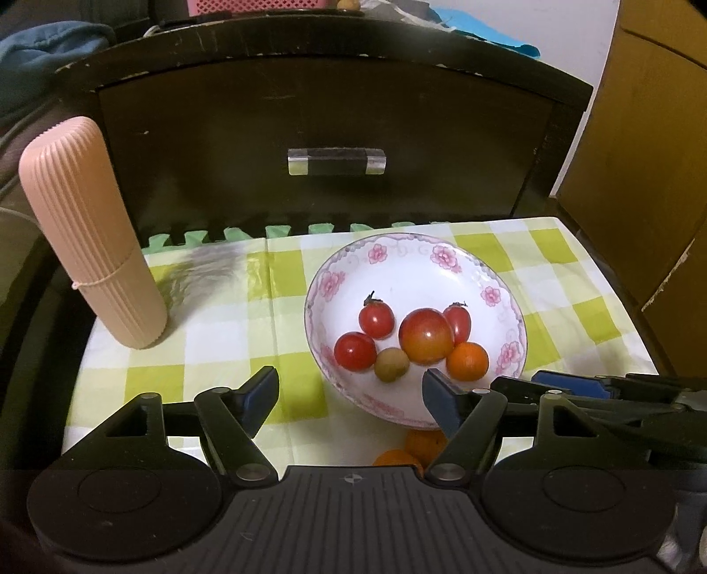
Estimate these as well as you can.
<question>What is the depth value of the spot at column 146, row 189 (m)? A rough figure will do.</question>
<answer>0.27 meters</answer>
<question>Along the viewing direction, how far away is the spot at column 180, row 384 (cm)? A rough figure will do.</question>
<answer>23 centimeters</answer>
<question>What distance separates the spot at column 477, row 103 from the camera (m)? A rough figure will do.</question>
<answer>0.26 meters</answer>
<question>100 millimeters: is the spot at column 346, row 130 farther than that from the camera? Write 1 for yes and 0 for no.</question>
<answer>1</answer>
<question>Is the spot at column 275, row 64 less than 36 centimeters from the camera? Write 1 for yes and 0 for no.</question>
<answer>1</answer>
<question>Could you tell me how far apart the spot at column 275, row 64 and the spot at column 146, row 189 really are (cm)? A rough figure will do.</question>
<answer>18 centimeters</answer>
